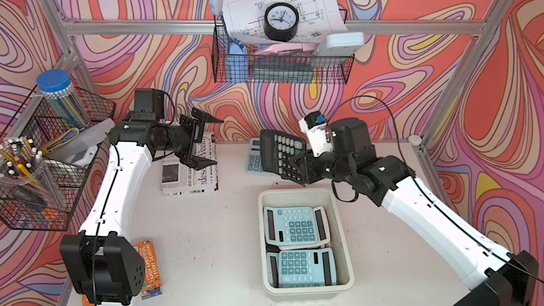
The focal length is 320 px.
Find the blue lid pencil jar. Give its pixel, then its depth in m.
(70, 108), 0.751 m
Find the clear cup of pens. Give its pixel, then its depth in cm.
(20, 168), 57.3 cm
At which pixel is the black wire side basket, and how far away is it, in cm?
(35, 177), 62.6 cm
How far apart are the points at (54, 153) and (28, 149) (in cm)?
11.8
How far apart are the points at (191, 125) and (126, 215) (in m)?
0.281
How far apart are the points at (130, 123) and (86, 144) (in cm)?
19.4
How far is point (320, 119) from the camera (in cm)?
66.9
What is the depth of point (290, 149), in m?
0.773
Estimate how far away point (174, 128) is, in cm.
70.2
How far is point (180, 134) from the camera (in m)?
0.701
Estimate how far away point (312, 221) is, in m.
0.915
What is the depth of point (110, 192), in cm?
51.3
